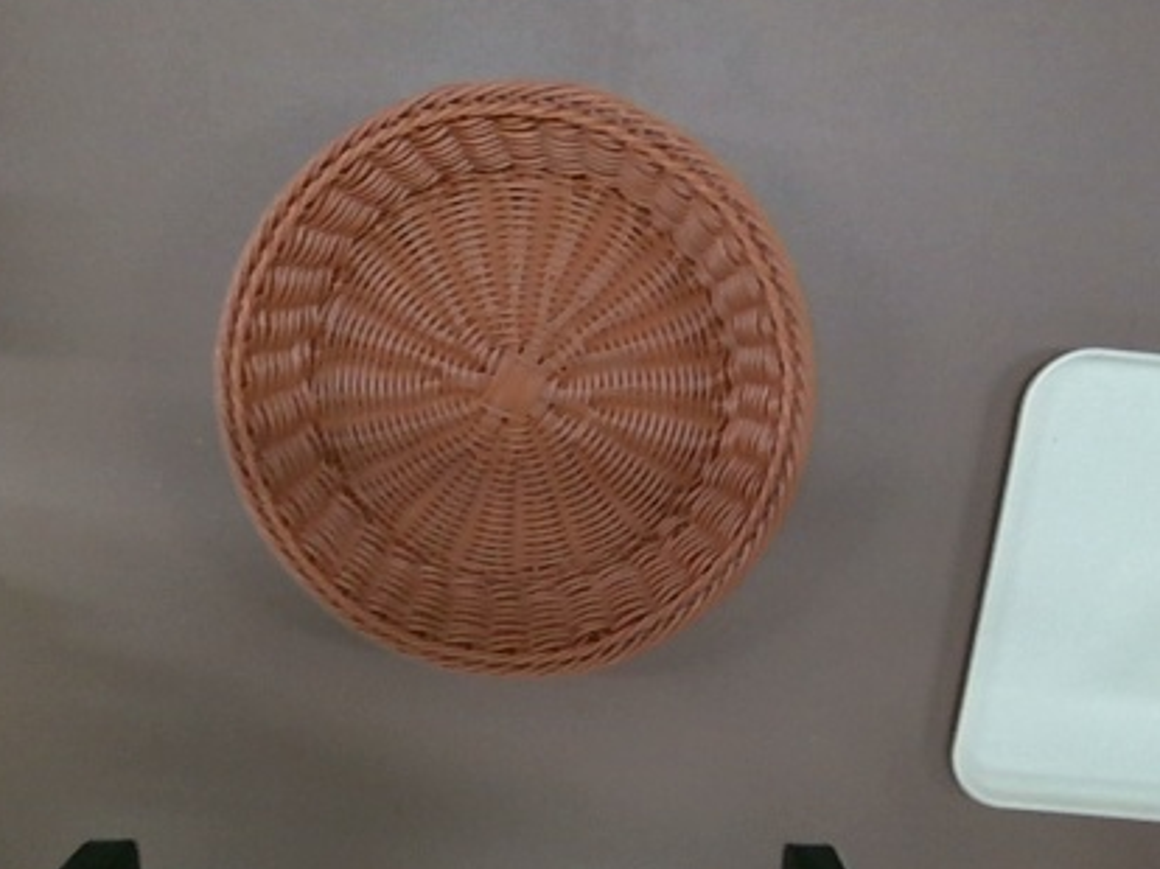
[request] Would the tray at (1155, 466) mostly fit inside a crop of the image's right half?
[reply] yes
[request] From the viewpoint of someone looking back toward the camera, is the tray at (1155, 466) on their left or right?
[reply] left
